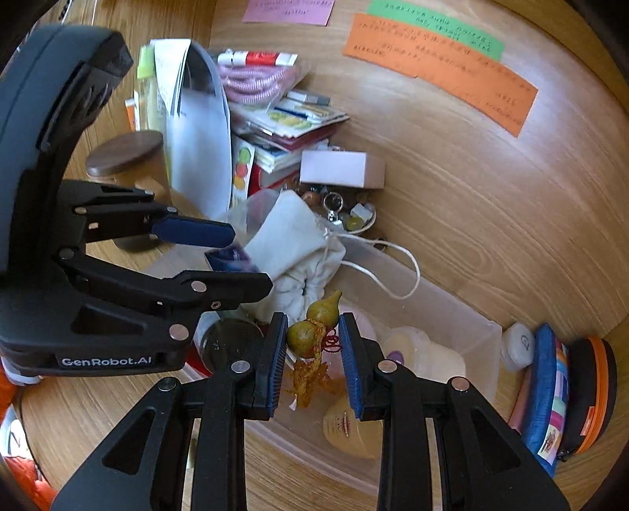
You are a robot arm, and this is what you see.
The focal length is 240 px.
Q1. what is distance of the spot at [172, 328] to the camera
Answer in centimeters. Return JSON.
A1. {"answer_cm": 7.0}

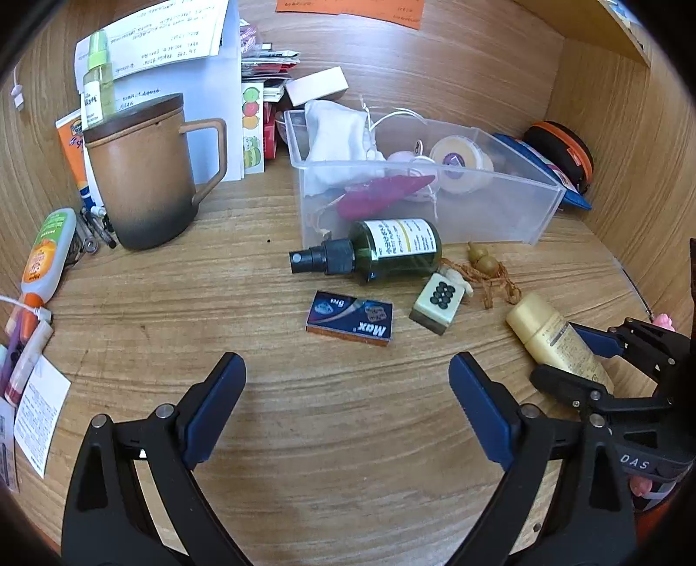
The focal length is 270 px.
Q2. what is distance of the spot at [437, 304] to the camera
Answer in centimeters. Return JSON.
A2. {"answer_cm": 15.2}

